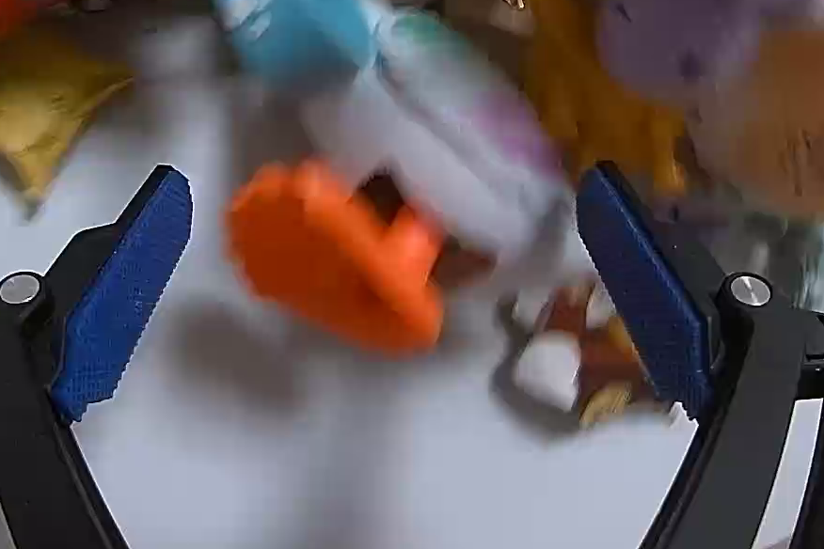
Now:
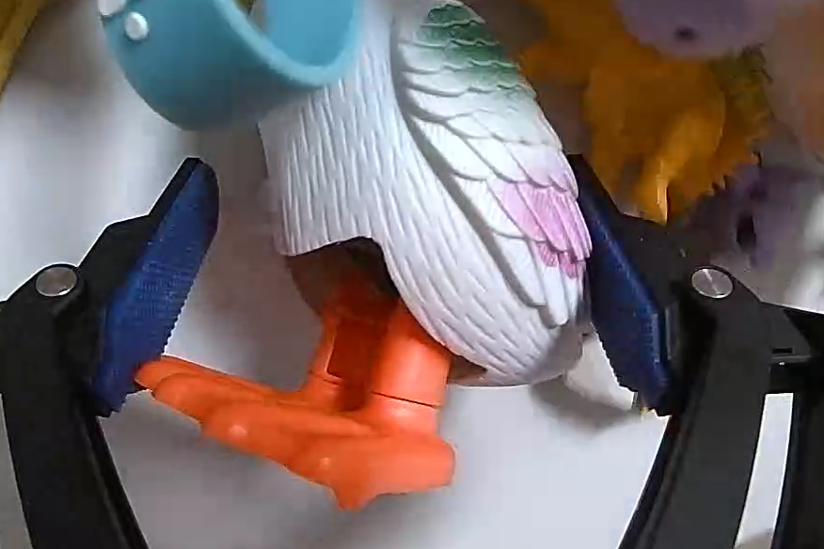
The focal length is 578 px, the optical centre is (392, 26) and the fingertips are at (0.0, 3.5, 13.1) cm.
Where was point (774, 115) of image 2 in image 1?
[698, 163]
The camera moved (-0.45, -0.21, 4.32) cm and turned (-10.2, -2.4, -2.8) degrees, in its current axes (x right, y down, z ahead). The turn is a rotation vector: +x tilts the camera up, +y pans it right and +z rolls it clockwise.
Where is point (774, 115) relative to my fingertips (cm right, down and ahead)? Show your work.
Same point in image 1: (698, 163)
Lens distortion: too large to triangulate
Depth by eye ≈ 13.9 cm
Right of the camera ≈ 11.0 cm
Down from the camera ≈ 2.6 cm
Offset = (right, down, depth) - fingertips = (11.0, 2.6, 13.9) - (0.0, 3.5, 13.1) = (11.0, -0.9, 0.8) cm
Would closing now pinch that exact spot? no
